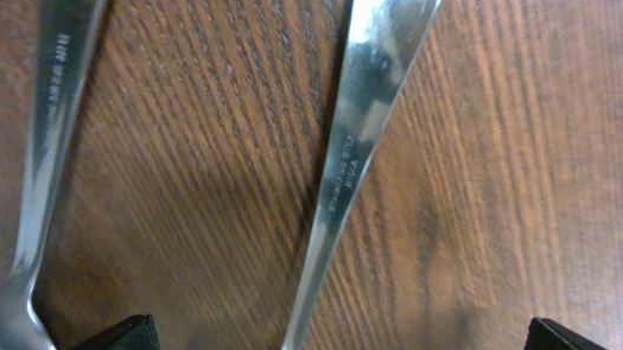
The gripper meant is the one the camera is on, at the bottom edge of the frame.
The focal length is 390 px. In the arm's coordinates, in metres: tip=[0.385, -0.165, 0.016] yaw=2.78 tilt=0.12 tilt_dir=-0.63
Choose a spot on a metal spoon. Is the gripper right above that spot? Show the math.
Metal spoon: pixel (6, 344)
Going straight down, the gripper lands at: (345, 280)
Offset right in the image ≈ -0.119 m
Offset up in the image ≈ -0.032 m
Image right, in the arm's axes = (cos(yaw), sin(yaw)) = (cos(2.78), sin(2.78)) = (-0.935, 0.354)
Image up, in the arm's axes = (-sin(yaw), cos(yaw)) = (-0.354, -0.935)
Move = offset right × image right + offset up × image up = -0.119 × (-0.935, 0.354) + (-0.032) × (-0.354, -0.935) = (0.123, -0.012) m
Goal = tip + move = (0.385, -0.165) + (0.123, -0.012) = (0.508, -0.177) m
Length of the move = √(0.123² + (-0.012)²) = 0.124 m
Lined up (within 0.02 m)? 0.124 ≥ 0.02, so no
